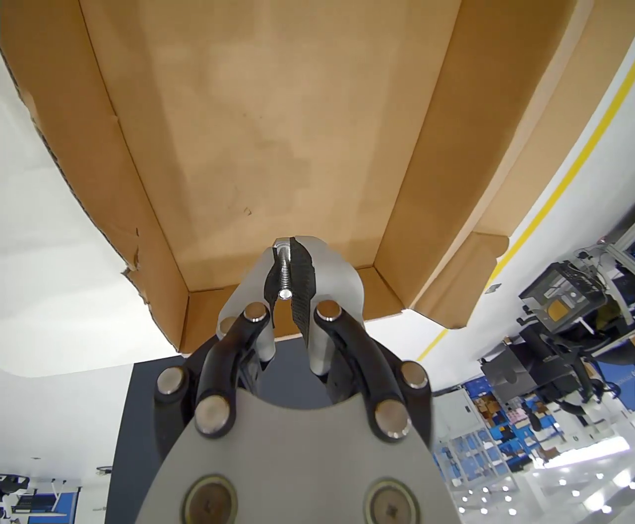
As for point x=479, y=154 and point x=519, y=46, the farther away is point x=479, y=154.
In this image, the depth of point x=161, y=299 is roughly 0.17 m.
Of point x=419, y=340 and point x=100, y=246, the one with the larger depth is point x=419, y=340.
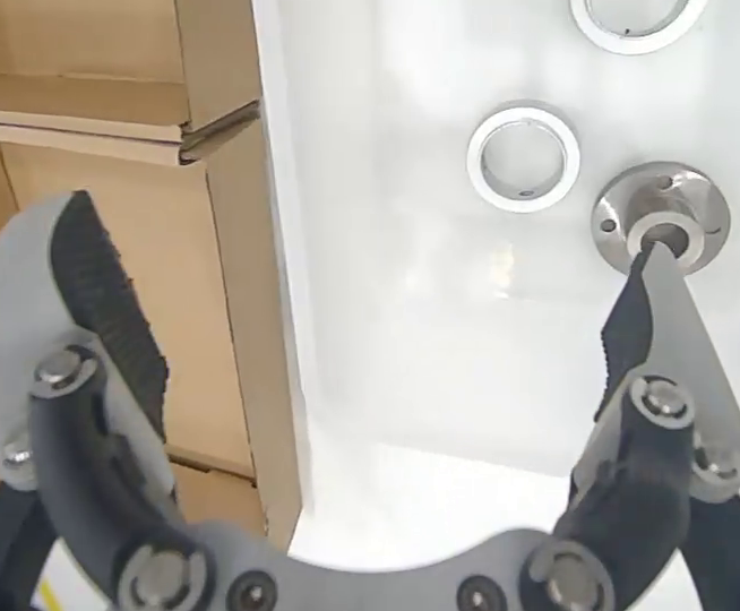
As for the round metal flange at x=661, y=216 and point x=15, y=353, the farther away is the round metal flange at x=661, y=216.
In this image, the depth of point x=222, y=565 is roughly 0.07 m.
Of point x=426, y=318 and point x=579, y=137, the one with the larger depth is point x=426, y=318.
